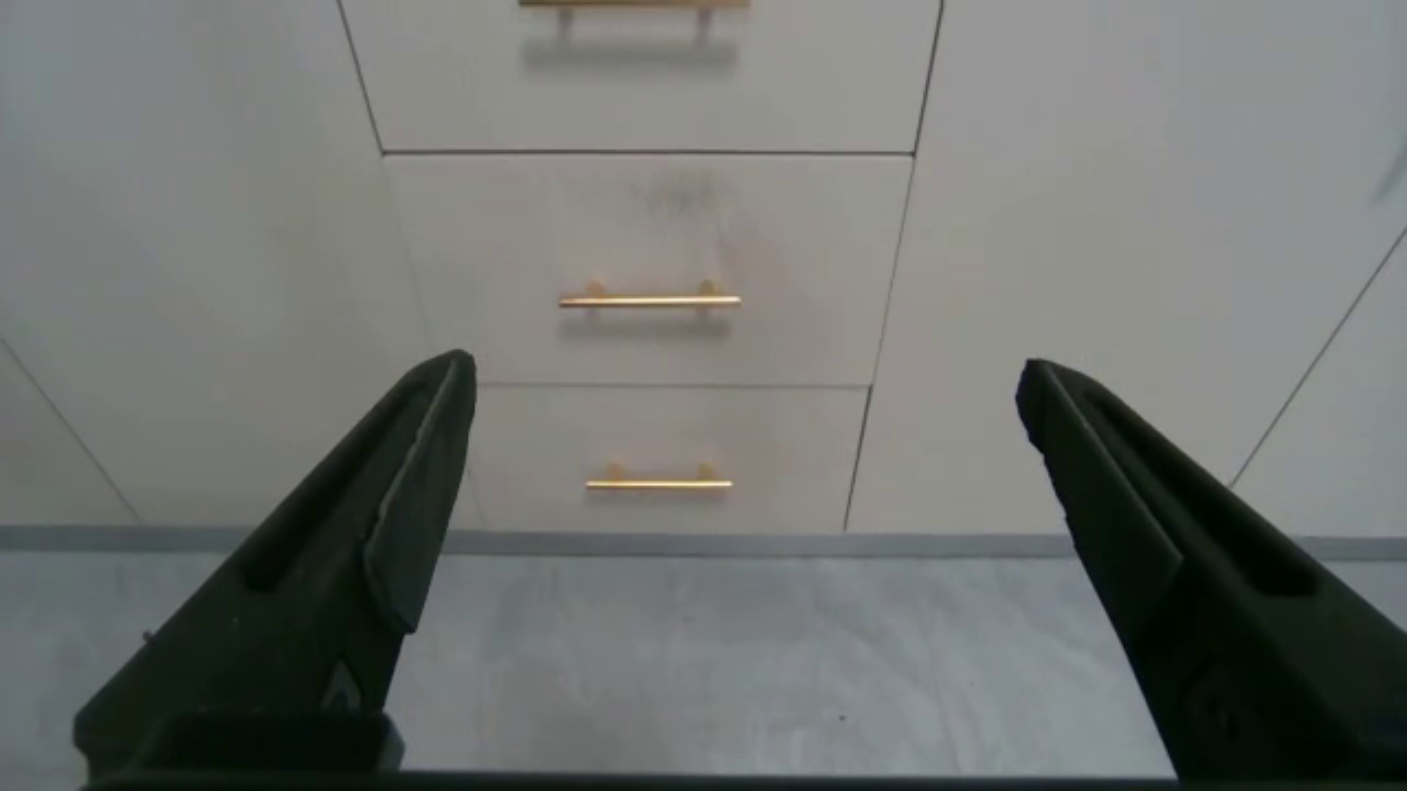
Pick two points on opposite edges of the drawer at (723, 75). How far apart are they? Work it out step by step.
Physical size: about 38.3 cm
Endpoints: (363, 75), (926, 75)
Size in pixels = 926 - 363 = 563 px
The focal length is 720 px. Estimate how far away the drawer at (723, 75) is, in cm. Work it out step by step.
Depth = focal length * physical size / size in pixels = 720 * 38.3 / 563 = 49.0 cm
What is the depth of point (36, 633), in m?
0.834
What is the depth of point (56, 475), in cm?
77.9
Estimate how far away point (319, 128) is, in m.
0.513
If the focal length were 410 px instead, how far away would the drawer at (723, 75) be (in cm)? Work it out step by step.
Depth = focal length * physical size / size in pixels = 410 * 38.3 / 563 = 27.9 cm
